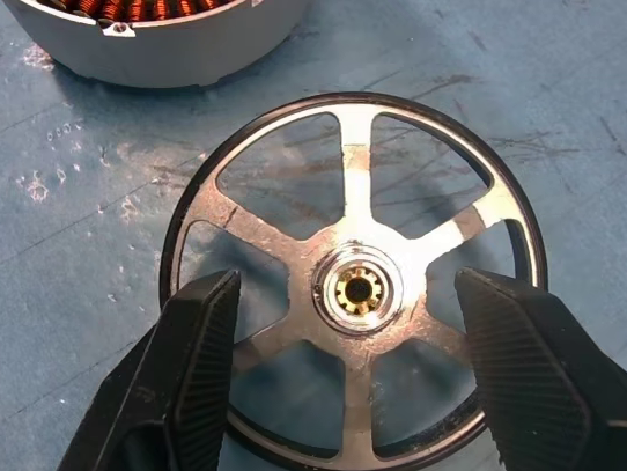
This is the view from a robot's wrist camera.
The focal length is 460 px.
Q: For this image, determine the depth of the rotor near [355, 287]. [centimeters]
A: The camera is 10.1 centimeters from the rotor near [355, 287].
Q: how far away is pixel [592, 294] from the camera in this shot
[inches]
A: Pixel [592, 294] sits about 5.2 inches away.
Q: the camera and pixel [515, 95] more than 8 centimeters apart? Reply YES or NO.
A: YES
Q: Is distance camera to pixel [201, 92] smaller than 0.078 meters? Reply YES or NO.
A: NO
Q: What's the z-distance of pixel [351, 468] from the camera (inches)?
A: Its depth is about 3.9 inches.
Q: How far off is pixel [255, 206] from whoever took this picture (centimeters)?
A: Somewhere near 12.8 centimeters.
